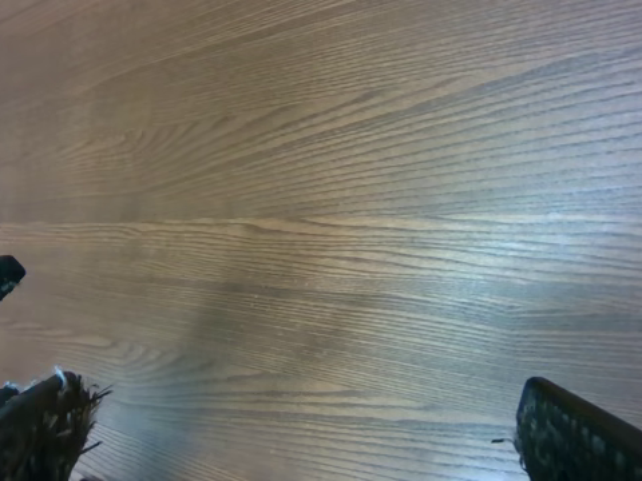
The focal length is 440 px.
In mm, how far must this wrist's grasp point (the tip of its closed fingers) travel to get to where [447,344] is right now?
302

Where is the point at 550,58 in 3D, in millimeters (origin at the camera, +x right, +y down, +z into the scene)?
(179, -142, 340)

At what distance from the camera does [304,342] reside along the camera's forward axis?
1.442 feet

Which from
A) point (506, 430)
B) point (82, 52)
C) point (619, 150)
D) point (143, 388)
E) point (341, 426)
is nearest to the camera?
point (619, 150)

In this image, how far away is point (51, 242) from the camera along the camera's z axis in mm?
667

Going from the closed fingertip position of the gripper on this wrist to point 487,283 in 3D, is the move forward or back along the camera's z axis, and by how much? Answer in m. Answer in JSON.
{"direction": "forward", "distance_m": 0.262}

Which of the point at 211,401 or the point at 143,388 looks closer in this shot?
the point at 211,401

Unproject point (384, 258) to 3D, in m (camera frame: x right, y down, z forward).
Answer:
(0.058, 0.017, 0.401)

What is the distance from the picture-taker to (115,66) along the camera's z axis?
0.602m

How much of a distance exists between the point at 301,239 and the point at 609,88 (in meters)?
0.284

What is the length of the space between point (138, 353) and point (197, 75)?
363 mm

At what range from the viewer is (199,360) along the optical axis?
0.508m

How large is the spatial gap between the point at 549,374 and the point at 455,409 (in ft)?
0.262

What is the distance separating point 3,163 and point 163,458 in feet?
1.946

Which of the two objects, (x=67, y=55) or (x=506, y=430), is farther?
(x=67, y=55)

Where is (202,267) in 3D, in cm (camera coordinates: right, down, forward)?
(-14.0, 3.2, 50.9)

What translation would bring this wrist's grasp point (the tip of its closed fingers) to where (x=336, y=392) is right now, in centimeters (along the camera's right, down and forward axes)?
(1.7, 11.2, 32.6)

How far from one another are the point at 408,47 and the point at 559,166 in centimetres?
16.9

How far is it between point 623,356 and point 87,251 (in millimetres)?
639

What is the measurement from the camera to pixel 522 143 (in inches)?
13.70

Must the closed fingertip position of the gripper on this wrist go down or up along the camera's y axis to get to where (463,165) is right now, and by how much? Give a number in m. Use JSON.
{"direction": "up", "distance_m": 0.098}

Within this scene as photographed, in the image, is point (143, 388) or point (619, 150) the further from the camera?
point (143, 388)

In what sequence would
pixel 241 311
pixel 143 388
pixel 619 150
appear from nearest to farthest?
pixel 619 150
pixel 241 311
pixel 143 388

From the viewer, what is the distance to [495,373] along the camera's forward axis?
1.157ft

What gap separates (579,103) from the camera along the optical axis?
0.330 metres

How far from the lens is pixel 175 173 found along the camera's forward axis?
0.535 m

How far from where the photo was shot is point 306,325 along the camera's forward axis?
43.8cm
